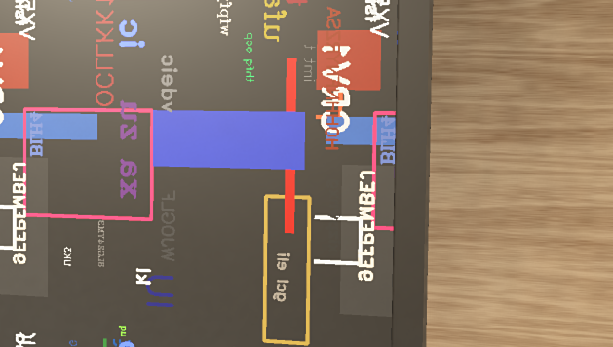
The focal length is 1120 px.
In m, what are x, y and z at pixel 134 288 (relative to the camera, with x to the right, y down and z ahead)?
(-0.053, 0.035, 0.340)

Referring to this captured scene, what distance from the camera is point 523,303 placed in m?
0.463

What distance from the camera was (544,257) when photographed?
18.11 inches

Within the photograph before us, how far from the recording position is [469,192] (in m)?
0.468

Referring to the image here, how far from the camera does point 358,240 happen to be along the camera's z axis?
12.71 inches

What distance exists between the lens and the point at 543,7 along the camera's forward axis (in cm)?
45.6

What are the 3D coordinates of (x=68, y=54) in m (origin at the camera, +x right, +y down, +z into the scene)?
(-0.073, -0.037, 0.341)

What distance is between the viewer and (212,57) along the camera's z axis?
33.1cm

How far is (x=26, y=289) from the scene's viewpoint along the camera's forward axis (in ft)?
1.143

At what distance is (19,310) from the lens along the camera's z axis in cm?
34.9

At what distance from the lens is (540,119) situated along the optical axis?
45.8 centimetres
